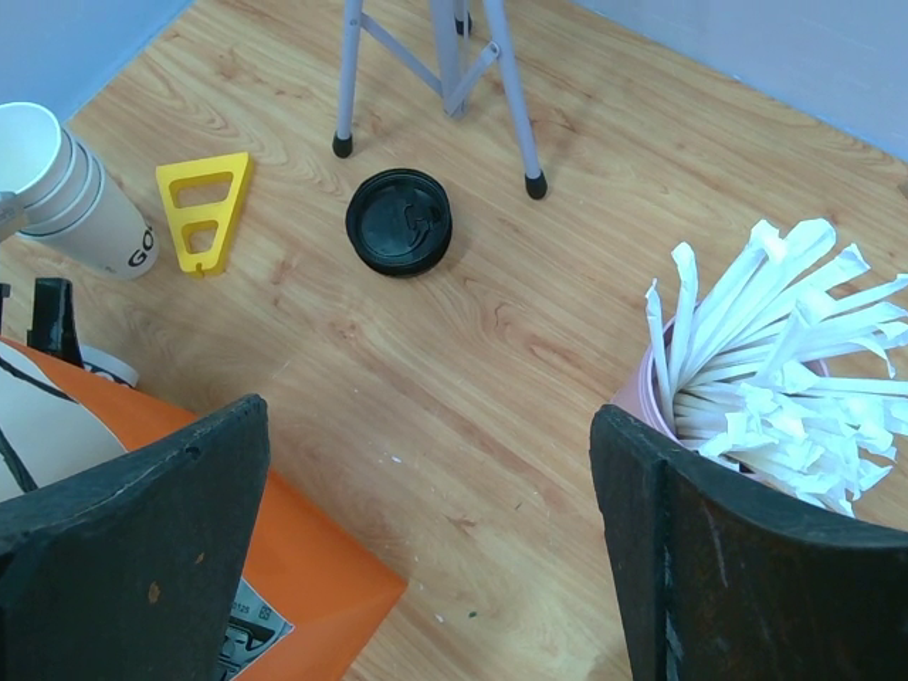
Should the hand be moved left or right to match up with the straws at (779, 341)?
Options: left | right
right
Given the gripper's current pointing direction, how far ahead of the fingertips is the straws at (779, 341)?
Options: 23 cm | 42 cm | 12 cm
12 cm
